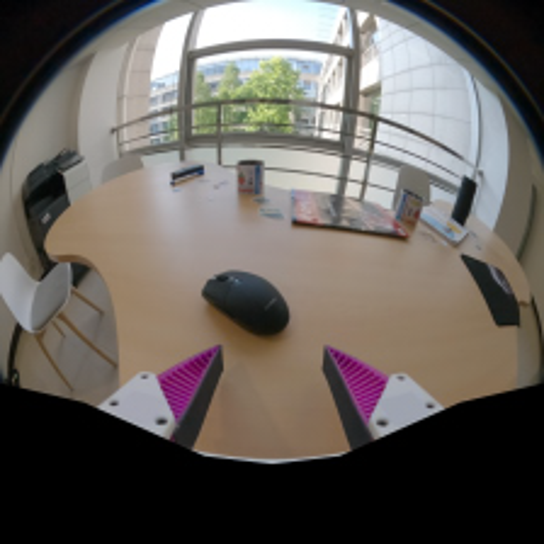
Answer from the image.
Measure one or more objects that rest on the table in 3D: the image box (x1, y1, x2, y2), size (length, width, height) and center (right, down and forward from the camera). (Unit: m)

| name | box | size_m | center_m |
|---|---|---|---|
| black computer mouse | [202, 270, 289, 335] | [0.102, 0.050, 0.037] | [-0.029, 0.034, 0.236] |

